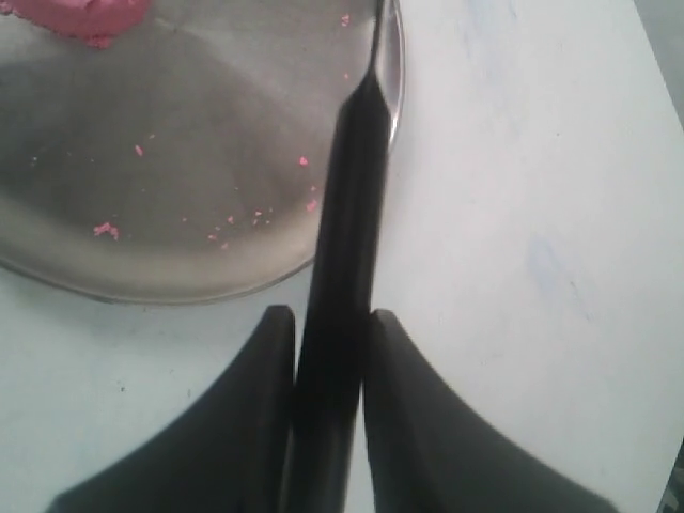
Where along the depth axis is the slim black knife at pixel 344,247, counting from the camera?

4.6 inches or so.

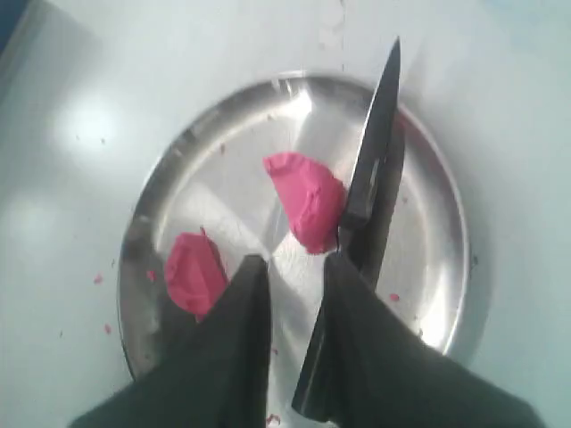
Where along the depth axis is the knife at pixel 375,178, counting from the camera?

11.3 inches or so.

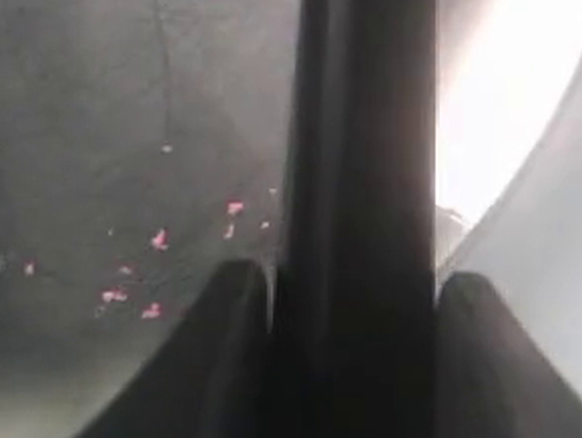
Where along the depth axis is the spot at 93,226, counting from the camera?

7.4 inches or so.

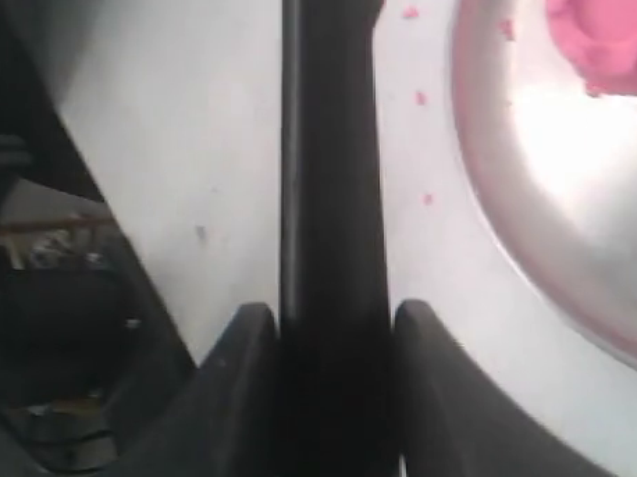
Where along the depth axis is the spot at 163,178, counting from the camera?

21.1 inches or so.

